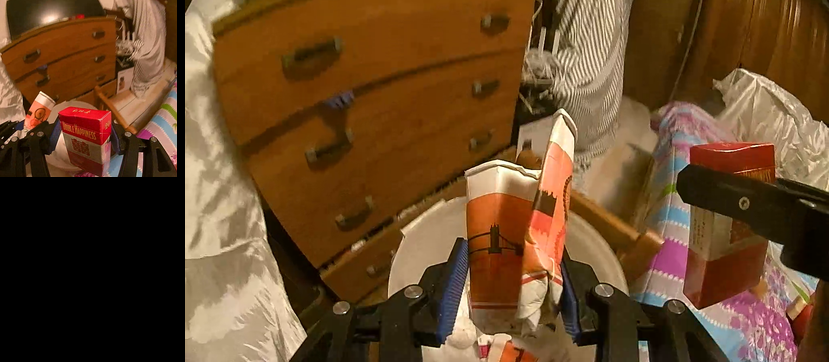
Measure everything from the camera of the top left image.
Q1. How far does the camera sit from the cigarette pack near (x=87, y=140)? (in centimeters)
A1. 7.8 cm

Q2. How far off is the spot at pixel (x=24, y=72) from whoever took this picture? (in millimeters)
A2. 419 mm

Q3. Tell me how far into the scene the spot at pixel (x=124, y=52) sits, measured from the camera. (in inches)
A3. 30.2 in

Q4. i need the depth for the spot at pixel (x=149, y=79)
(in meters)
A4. 1.021 m

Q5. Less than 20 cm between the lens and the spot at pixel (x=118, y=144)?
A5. Yes

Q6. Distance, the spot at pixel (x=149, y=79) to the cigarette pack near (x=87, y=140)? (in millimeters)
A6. 1241 mm

